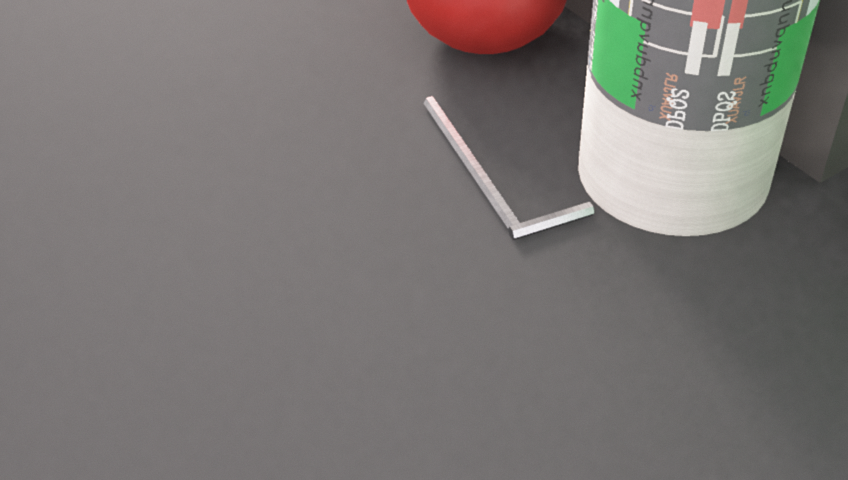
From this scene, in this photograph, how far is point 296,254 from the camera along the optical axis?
320mm

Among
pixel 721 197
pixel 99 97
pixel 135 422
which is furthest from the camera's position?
pixel 99 97

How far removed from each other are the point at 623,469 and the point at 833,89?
133mm

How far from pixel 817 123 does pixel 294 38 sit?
189 mm

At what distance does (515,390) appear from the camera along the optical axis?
0.281 meters

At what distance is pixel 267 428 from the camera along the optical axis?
0.902ft

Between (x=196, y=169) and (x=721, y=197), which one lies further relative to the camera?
(x=196, y=169)

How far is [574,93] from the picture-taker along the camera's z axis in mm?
372

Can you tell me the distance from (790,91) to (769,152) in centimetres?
2.0

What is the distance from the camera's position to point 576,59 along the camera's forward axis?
38.6 centimetres

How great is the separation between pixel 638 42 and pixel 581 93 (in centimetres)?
9.0

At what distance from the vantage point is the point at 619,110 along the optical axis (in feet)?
0.988

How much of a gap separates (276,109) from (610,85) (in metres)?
0.125

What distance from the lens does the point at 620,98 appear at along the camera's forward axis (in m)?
0.298

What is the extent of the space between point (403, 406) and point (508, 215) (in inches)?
2.93

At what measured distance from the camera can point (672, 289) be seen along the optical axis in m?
0.305

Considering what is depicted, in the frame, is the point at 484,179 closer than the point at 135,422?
No

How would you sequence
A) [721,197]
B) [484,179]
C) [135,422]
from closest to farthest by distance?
[135,422]
[721,197]
[484,179]

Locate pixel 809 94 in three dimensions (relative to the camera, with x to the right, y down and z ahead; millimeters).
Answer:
(116, -44, 323)

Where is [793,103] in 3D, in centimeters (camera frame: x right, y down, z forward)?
(11.4, -4.2, 33.0)

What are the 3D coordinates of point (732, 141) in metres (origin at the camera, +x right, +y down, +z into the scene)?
(0.085, -0.027, 0.296)

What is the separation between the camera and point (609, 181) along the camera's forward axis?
1.051ft
